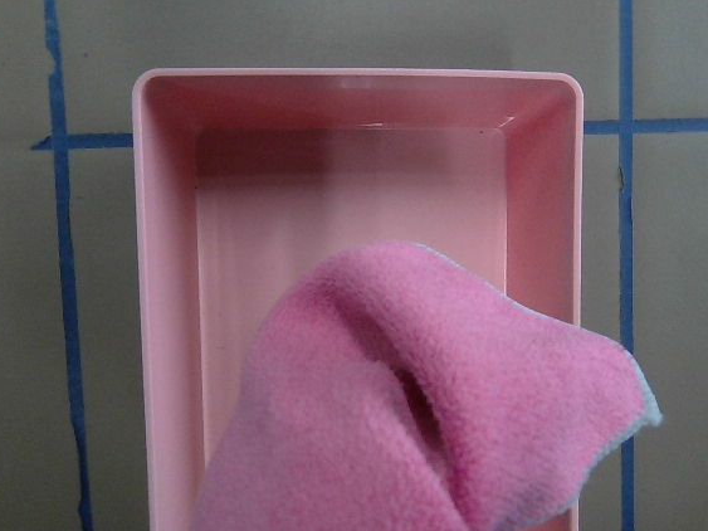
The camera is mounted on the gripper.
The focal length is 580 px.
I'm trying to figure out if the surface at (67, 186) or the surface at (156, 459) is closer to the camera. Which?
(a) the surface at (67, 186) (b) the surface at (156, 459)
(b)
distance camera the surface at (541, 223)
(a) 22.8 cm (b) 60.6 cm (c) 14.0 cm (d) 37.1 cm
(d)
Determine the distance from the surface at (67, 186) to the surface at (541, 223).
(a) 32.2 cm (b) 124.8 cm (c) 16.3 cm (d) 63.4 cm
(a)
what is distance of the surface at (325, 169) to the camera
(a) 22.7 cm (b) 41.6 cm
(b)
